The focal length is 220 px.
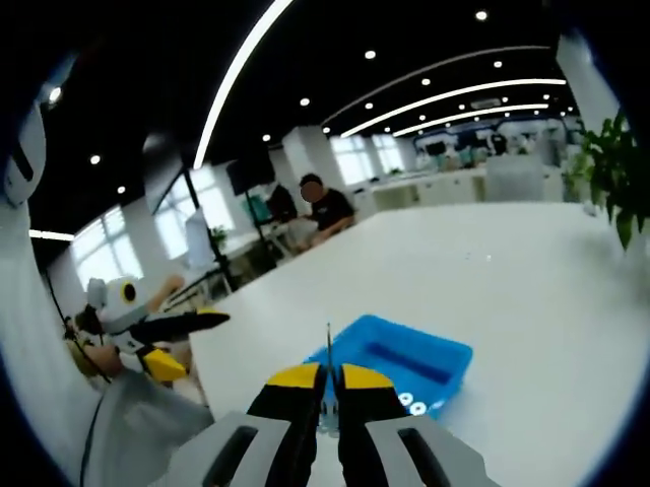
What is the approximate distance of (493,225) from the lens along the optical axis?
54.1cm

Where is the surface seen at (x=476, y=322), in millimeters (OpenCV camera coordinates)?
(224, 94, 258)

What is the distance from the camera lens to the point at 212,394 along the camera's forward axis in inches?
11.15

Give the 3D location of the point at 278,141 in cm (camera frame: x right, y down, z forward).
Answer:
(-105.8, -255.2, 405.7)

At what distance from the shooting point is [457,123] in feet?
11.768

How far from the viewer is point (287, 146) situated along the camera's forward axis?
370.3 cm

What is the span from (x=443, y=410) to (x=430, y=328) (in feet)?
0.474

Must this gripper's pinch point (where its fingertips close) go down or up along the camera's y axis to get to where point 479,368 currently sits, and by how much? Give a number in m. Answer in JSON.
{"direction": "down", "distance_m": 0.070}

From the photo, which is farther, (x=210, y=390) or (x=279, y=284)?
(x=279, y=284)

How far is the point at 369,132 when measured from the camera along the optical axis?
15.387ft

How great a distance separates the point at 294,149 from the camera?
11.948ft

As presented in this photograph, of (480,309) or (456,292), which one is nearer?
(480,309)

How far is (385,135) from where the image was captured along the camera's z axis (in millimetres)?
4814

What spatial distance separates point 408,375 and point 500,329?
152 millimetres

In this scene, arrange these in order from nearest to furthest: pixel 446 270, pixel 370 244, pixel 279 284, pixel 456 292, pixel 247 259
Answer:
1. pixel 456 292
2. pixel 446 270
3. pixel 279 284
4. pixel 370 244
5. pixel 247 259

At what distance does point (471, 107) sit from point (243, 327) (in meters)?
5.599

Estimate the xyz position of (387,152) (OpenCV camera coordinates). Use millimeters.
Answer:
(1535, -2770, 4925)

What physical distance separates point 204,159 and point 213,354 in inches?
163.51

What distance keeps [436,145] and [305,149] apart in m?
3.081

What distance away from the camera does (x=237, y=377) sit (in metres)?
0.316

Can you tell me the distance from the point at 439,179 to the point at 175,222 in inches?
164.34

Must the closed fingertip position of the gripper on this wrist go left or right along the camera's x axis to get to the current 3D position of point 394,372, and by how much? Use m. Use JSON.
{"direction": "right", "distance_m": 0.081}

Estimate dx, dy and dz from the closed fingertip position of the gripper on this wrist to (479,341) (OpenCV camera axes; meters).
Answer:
(0.203, 0.049, 0.100)

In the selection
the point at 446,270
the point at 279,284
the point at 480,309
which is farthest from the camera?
the point at 279,284

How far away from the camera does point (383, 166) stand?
496.6 cm

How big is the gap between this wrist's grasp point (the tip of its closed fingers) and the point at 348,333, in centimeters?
16.2

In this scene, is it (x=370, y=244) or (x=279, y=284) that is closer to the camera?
(x=279, y=284)
